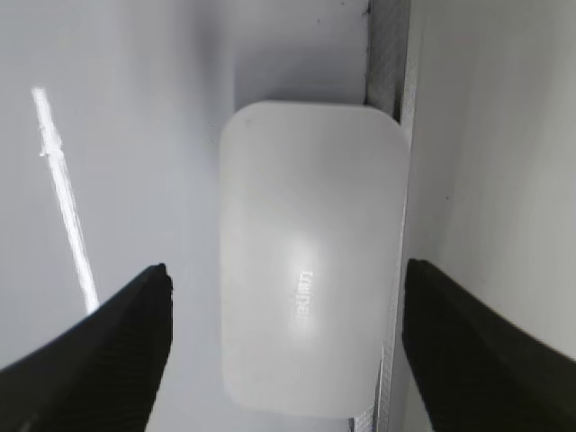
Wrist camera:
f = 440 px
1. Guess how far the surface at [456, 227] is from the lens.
0.196 m
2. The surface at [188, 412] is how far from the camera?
0.242 m
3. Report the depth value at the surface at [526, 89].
0.171 m
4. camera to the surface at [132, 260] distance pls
0.211 m
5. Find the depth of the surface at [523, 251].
0.198 m
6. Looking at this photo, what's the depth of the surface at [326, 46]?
0.166 m
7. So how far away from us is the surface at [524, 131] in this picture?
0.178 m
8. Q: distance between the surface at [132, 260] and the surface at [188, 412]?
0.095 m
